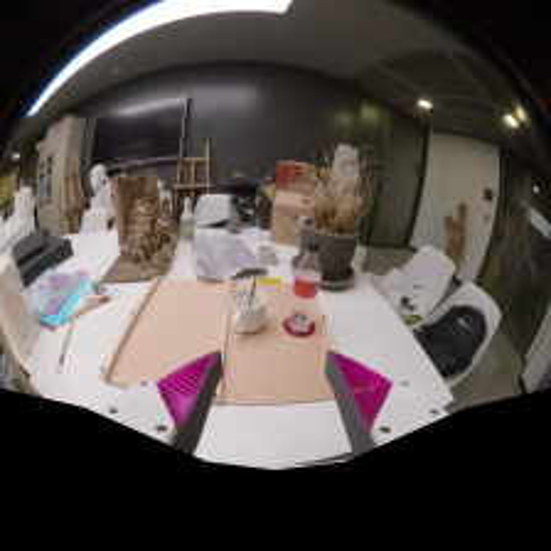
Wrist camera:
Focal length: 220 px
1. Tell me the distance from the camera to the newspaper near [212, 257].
about 89.0 centimeters
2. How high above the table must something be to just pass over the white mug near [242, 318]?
about 9.2 centimeters
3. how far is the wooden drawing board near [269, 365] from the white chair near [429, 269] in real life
about 137.8 centimeters
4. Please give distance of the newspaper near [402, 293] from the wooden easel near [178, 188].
about 258.5 centimeters
